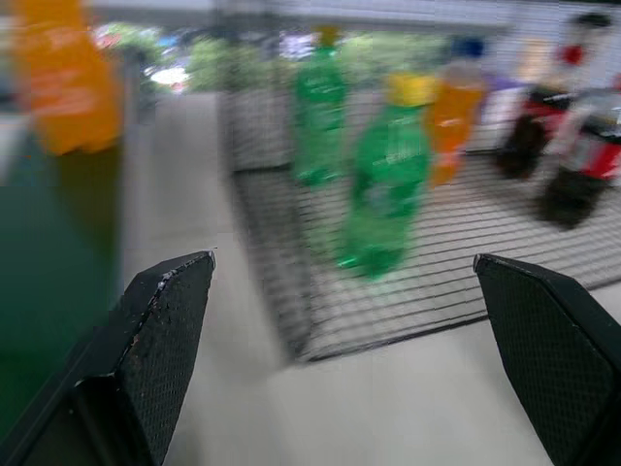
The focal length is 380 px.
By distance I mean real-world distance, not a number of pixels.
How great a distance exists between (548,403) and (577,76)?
46.6 cm

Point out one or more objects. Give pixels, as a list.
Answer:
- bottle (64,82)

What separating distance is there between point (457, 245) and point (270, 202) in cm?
19.0

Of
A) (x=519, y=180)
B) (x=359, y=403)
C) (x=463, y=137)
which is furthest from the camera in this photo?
(x=519, y=180)

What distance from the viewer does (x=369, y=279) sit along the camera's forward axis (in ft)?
1.051

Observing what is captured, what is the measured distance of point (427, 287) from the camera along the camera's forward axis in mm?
315

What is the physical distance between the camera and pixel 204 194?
1.298 ft

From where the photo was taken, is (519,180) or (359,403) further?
(519,180)

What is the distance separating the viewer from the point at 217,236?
0.343 metres

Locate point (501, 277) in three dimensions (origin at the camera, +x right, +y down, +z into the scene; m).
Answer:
(0.045, 0.010, 0.090)

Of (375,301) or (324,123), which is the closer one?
(375,301)

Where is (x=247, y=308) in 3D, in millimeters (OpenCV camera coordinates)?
(-45, 53, 278)

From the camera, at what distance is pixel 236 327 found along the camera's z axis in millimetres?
264

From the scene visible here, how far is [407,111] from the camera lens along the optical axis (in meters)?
0.256

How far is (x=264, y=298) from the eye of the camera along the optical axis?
288 millimetres

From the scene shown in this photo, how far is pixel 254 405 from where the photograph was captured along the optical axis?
22.1 centimetres

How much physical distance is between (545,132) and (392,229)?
28.1cm

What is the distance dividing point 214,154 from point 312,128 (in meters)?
0.136
